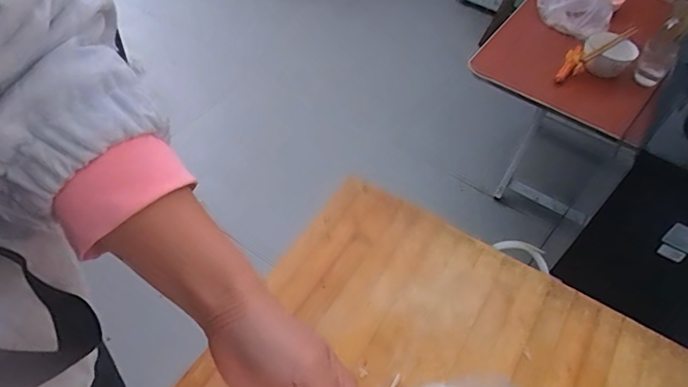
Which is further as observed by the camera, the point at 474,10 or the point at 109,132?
the point at 474,10

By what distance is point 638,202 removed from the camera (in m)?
0.693

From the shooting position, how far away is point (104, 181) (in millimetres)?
263

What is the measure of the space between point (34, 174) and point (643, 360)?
46.0cm

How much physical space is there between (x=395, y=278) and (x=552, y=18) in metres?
1.127

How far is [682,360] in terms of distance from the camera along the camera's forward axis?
412mm

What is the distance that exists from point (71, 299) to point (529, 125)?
1.656m

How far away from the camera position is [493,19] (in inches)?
82.74

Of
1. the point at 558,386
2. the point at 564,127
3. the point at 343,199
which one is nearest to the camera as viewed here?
the point at 558,386

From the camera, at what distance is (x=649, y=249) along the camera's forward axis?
71.9cm

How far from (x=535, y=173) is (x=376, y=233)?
54.13 inches

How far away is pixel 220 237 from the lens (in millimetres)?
291

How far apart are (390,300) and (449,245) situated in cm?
8.4

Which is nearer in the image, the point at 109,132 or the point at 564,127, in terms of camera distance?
the point at 109,132

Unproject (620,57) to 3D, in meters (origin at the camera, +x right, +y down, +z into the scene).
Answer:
(0.646, -0.317, 1.158)

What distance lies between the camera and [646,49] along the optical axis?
1.172 meters

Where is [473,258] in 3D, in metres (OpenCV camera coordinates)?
(0.121, 0.061, 0.463)

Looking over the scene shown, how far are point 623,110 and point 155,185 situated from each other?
118.8 cm

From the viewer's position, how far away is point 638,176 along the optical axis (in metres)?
0.671

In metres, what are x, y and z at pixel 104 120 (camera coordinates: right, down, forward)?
(-0.126, -0.038, 0.261)

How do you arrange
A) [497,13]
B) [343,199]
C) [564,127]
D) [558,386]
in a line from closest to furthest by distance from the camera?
[558,386] → [343,199] → [564,127] → [497,13]

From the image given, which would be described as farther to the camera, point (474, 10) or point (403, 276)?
point (474, 10)

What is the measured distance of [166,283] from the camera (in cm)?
28.9
